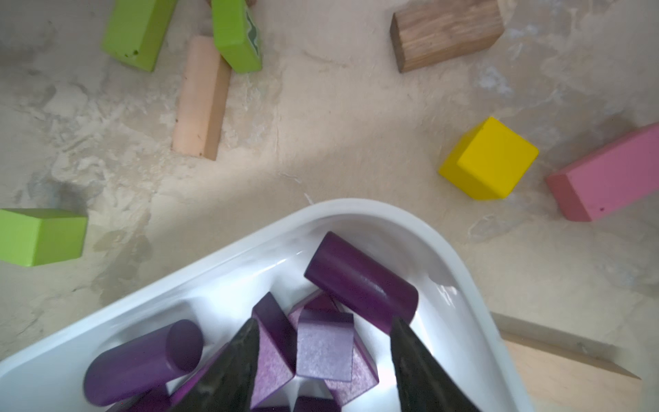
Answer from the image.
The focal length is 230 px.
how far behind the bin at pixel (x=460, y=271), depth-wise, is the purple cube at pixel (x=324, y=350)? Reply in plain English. The purple cube at pixel (x=324, y=350) is more remote from the camera than the bin at pixel (x=460, y=271) by 42 millimetres.
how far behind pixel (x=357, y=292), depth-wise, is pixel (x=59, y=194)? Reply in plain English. Pixel (x=59, y=194) is more remote from the camera than pixel (x=357, y=292) by 52 millimetres.
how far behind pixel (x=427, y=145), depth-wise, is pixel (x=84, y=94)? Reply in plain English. Pixel (x=84, y=94) is more remote from the camera than pixel (x=427, y=145) by 27 millimetres.
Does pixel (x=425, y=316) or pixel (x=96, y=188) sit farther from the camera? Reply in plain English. As for pixel (x=425, y=316) and pixel (x=96, y=188), the farther away is pixel (x=96, y=188).
